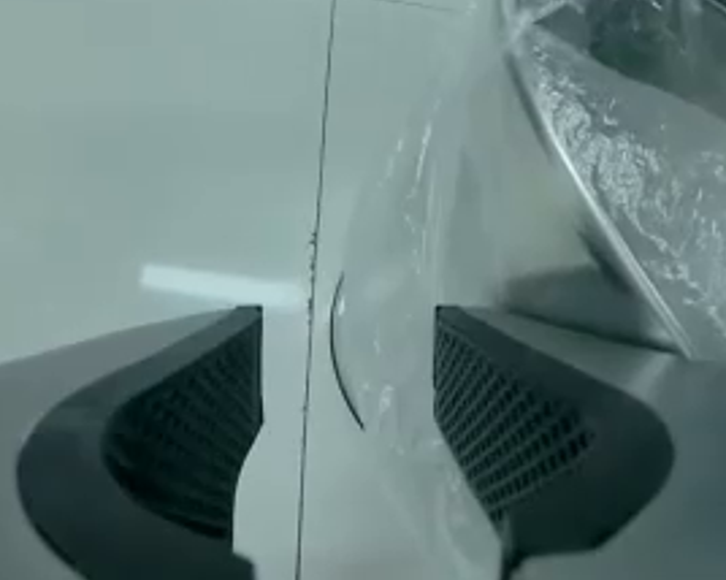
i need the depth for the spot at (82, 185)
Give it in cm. roughly 34.2 centimeters
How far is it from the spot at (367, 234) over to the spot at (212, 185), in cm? roughly 15.6 centimeters
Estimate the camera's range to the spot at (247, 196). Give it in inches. roughly 14.9 inches
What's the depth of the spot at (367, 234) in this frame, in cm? roughly 39.1 centimeters
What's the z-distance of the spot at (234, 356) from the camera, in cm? roughly 9.4 centimeters
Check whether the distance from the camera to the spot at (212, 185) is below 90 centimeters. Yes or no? yes
